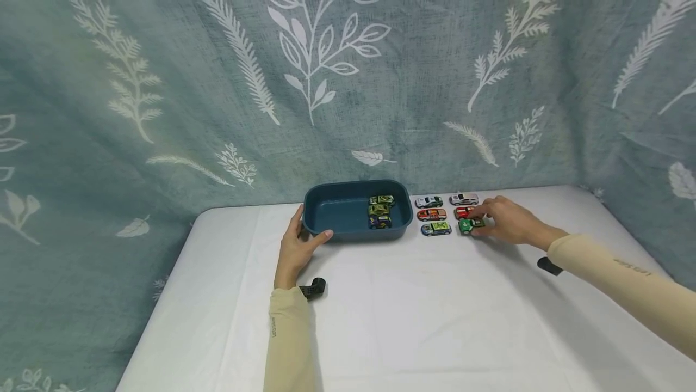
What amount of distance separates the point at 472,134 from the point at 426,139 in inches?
3.44

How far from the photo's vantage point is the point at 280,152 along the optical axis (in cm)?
57.7

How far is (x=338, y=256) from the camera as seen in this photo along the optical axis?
59.7 cm

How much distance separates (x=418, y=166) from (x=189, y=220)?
60.9cm

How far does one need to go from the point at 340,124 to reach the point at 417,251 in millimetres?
340

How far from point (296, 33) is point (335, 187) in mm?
379

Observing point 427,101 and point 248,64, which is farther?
point 427,101

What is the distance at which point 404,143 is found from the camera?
1.856 feet

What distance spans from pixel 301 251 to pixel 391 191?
285 millimetres

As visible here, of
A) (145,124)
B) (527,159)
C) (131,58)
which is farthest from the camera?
(527,159)

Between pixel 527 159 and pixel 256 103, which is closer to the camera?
pixel 256 103

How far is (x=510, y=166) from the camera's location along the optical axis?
2.022 feet

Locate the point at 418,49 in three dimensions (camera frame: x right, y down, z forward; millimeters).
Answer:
(117, -243, 403)

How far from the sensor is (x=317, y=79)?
441 millimetres

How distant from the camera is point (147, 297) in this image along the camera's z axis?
58.3 centimetres

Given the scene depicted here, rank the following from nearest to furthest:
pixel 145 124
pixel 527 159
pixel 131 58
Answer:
pixel 131 58 → pixel 145 124 → pixel 527 159

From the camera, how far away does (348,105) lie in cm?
48.9

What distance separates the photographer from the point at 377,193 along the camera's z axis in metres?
0.679

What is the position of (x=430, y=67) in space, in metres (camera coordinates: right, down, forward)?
(0.142, -0.225, 0.425)

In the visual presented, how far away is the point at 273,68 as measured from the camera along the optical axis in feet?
1.367

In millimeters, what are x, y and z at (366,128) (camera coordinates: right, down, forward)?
(53, -148, 535)

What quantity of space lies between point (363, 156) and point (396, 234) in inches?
8.32

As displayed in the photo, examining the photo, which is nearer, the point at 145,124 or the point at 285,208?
the point at 145,124
